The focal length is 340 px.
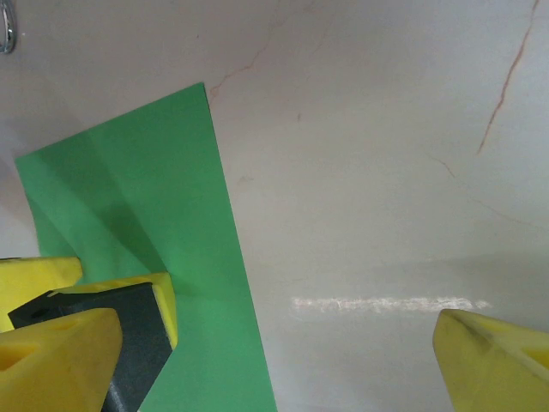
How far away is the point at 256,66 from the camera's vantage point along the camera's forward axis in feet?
0.428

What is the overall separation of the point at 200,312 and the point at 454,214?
0.135 m

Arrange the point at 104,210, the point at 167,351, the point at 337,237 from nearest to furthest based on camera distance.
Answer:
the point at 337,237 → the point at 167,351 → the point at 104,210

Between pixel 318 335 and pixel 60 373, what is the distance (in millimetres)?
100

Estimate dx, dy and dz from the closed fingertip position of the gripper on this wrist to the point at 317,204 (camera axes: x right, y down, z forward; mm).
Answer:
(16, -34, 36)

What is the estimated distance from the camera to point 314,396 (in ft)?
0.504

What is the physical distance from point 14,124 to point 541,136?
0.304 meters

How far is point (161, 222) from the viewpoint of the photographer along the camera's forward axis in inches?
7.14

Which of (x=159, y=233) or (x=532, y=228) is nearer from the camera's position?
(x=532, y=228)

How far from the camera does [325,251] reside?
0.438ft

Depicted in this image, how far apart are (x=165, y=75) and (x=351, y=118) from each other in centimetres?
9.1

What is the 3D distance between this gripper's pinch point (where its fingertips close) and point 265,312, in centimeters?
6.6

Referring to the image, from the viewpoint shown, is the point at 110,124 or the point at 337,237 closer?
the point at 337,237

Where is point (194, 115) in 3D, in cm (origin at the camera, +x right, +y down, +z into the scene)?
(-3.6, -4.1, 15.2)

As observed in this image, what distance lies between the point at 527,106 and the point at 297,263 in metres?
0.093

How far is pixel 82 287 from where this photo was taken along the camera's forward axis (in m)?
0.147

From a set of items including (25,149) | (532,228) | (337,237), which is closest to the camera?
(532,228)

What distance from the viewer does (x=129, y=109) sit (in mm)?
174

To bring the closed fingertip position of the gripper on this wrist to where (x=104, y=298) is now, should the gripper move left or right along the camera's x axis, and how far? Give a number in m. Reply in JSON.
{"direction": "left", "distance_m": 0.067}

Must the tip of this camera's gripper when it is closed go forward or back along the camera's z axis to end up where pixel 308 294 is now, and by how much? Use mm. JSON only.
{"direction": "forward", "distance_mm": 49}

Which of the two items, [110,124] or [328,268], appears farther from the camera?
[110,124]

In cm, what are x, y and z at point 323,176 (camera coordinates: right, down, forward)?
(1.9, -1.1, 12.6)

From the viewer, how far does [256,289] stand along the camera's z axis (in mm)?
157

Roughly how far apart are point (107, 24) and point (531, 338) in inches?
8.15

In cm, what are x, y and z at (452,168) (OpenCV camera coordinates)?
(5.6, -1.2, 10.3)

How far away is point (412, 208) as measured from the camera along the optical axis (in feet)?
0.369

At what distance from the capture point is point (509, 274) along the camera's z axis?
0.334 ft
